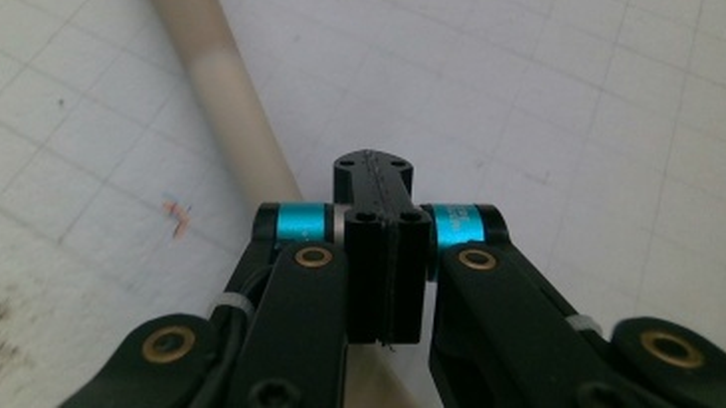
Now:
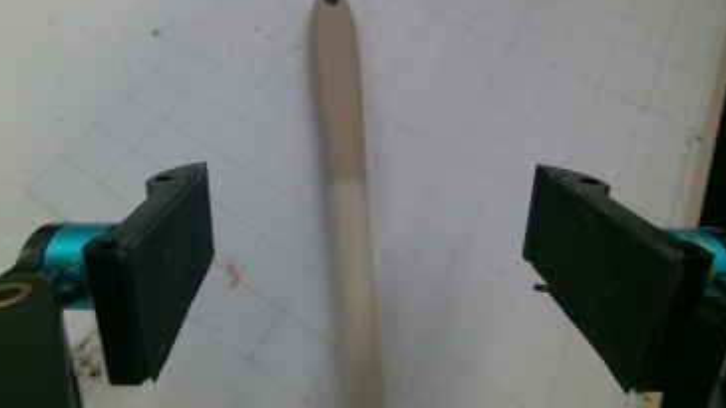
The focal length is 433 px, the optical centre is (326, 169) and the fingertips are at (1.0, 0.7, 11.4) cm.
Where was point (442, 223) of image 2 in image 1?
[460, 125]
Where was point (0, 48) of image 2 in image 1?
out of view
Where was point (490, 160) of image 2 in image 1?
[516, 38]
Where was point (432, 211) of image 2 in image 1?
[445, 110]
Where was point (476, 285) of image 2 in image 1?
[513, 201]
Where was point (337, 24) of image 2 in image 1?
out of view
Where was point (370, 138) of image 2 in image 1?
[353, 22]
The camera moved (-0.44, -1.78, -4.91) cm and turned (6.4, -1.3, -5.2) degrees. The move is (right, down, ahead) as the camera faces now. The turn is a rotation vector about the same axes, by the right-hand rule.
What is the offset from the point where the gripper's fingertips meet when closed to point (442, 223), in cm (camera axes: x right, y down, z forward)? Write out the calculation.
In image 1: (460, 125)
Lens distortion: small
Without the rotation = (460, 125) rotated by (-6.4, 1.3, 5.2) degrees = (472, 186)
Parallax in y = 186 - 223 = -37 px
Pixels from centre = 186 - 169 = 17 px
Depth = (focal length × move down - pixels from centre × move ahead) / parallax = (433 × (-1.78) - 17 × (-4.91)) / (-37) = (-770.74 - (-83.47)) / (-37) = -687.27 / (-37) = 18.6 cm
Right of the camera = (x - centre x) × depth / focal length = (442 - 326) × 18.6 / 433 = 5.0 cm
Down from the camera = (y - centre y) × depth / focal length = (223 - 169) × 18.6 / 433 = 2.3 cm
From the fingertips = (right, down, depth) - fingertips = (5.0, 2.3, 18.6) - (1.0, 0.7, 11.4) = (4.0, 1.6, 7.2) cm
Between the fingers? no
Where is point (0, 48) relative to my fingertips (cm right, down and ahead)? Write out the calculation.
In image 1: out of view, so can't triangulate
Depth by eye ≈ 21.8 cm
Right of the camera ≈ -16.6 cm
Down from the camera ≈ -6.1 cm
From the fingertips = (right, down, depth) - fingertips = (-16.6, -6.1, 21.8) - (1.0, 0.7, 11.4) = (-17.6, -6.8, 10.4) cm
Between the fingers? no
